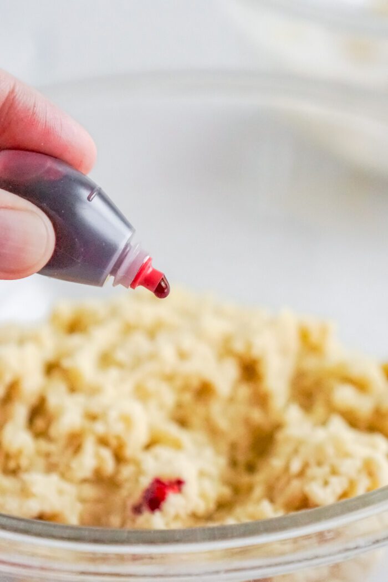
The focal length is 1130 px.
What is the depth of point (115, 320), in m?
0.366
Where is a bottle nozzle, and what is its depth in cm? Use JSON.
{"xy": [151, 280], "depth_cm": 26.0}
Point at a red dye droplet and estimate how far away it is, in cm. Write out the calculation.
Location: (157, 495)
Edges: (133, 512), (182, 479)
Size in pixels = sqrt((182 - 133)**2 + (512 - 479)**2) = 59 px
Actual size ~ 1.5 cm
Depth = focal length * actual size / size in pixels = 1130 * 1.5 / 59 = 28.7 cm
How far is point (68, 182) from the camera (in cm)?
25.8
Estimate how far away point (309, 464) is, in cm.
30.3
